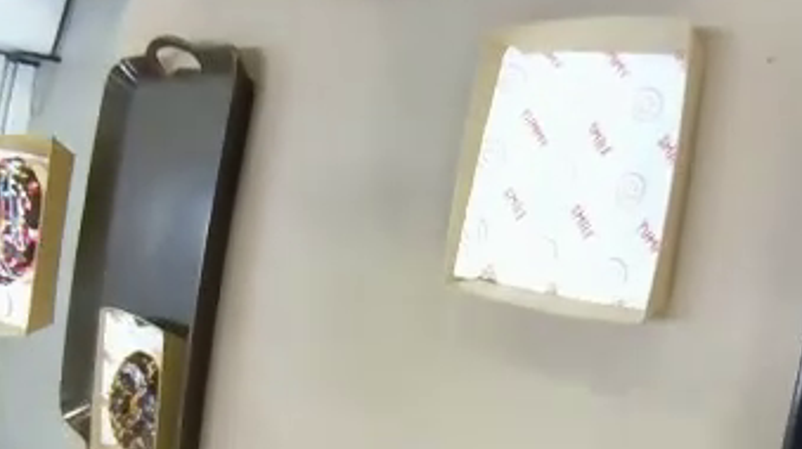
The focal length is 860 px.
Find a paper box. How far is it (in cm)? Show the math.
Position in the image: (576, 161)
Endpoints: (552, 310), (597, 20)
Apparent size = √((597 - 552)² + (310 - 20)²) = 293 px
Actual size ≈ 15.6 cm
Distance from the camera = focal length × actual size / apparent size = 860 × 15.6 / 293 = 45.8 cm
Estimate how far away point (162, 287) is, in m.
0.738
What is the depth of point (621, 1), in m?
0.433
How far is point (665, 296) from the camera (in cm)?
40.2
